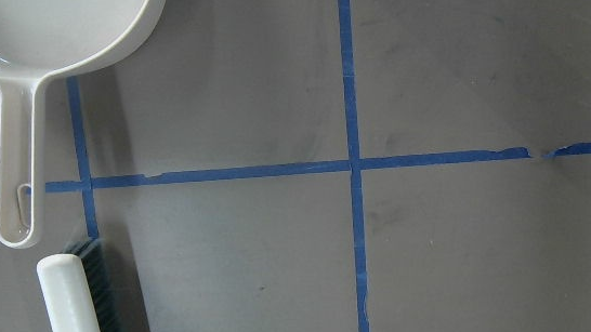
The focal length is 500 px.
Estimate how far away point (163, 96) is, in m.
0.439
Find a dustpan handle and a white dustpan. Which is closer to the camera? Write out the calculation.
Dustpan handle: pixel (23, 97), depth ≈ 38.7 cm
White dustpan: pixel (64, 11), depth ≈ 42.9 cm
Comparison: 38.7 < 42.9
Answer: dustpan handle
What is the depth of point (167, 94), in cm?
43.8
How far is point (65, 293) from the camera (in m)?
0.410
